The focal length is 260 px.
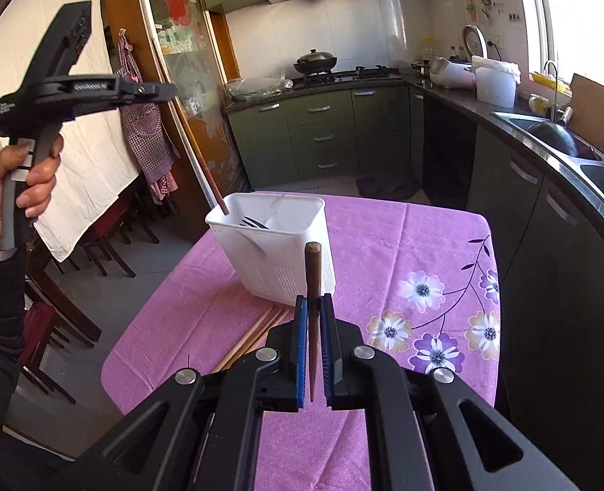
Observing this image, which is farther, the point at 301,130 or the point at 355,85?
the point at 301,130

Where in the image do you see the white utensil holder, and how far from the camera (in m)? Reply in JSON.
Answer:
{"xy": [282, 251], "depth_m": 0.278}

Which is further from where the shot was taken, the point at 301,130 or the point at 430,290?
the point at 301,130

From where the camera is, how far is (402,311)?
32.9cm

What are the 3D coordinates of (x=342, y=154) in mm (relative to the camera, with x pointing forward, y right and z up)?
(1788, 294, 669)

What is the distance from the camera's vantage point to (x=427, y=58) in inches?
57.96

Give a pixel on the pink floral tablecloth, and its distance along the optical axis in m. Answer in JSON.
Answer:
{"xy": [395, 243], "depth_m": 0.426}

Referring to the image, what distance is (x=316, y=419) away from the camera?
0.25m

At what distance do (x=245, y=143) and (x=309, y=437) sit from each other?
1.86 m

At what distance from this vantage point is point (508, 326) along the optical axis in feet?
2.12

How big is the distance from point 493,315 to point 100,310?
224.8 cm

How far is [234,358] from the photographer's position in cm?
32.6

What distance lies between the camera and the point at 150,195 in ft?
7.15

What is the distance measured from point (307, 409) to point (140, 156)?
4.618 feet

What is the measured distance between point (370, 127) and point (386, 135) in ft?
0.44

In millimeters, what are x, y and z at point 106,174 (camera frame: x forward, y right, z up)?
(939, -948, 337)

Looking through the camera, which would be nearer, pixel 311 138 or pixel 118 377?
pixel 118 377

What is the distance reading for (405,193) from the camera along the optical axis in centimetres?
173.8

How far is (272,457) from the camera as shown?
0.717 ft
